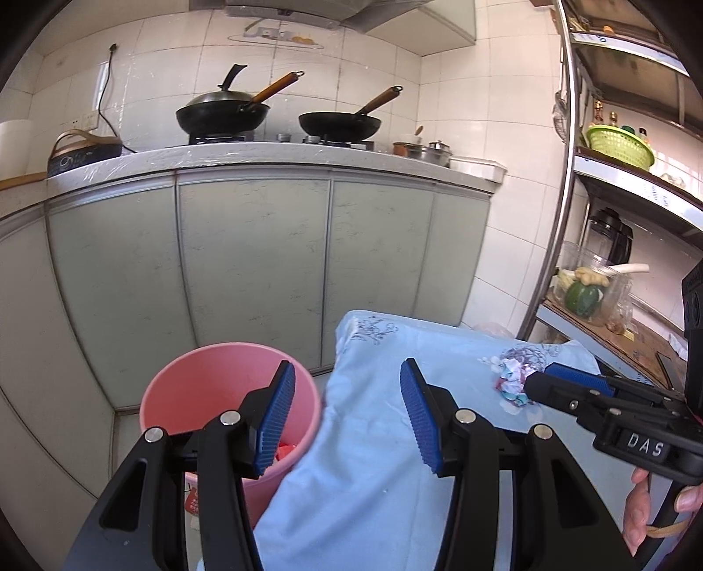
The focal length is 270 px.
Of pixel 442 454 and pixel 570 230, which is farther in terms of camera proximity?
pixel 570 230

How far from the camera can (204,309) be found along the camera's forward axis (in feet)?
2.108

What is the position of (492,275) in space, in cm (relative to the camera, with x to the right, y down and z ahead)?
(64.7, -10.5, 110.7)

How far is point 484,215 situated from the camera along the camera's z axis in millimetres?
1050

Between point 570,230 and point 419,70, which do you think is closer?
point 570,230

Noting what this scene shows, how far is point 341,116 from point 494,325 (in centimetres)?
104.9

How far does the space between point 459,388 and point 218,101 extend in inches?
35.17

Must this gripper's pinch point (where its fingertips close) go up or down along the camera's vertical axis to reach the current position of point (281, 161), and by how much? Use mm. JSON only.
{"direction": "up", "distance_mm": 356}

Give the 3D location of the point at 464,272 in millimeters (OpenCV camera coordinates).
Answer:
(518, -116, 1141)

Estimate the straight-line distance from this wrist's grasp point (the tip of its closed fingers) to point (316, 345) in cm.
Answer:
77.7

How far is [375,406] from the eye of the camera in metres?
0.307

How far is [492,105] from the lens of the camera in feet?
2.836

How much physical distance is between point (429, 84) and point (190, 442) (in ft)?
5.583

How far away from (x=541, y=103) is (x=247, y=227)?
46.77 inches

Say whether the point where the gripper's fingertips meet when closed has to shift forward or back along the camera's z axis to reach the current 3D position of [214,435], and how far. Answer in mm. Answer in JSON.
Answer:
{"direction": "back", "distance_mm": 66}

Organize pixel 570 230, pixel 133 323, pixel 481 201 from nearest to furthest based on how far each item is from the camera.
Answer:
1. pixel 133 323
2. pixel 570 230
3. pixel 481 201

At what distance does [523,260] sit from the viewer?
0.953 m

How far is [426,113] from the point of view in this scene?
47.50 inches

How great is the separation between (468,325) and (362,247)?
782mm

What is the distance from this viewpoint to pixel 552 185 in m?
0.755

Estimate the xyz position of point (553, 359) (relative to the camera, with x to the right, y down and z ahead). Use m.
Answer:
(0.378, 0.114, 0.389)

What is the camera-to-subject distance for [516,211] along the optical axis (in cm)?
93.5

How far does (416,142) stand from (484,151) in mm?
351

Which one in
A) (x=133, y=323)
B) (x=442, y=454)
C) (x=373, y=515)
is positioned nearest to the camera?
(x=442, y=454)

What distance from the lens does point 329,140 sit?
83.1 centimetres

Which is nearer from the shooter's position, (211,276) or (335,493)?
(335,493)

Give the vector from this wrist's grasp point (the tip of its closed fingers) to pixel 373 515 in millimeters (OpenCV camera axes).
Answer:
(21, 156, 50)
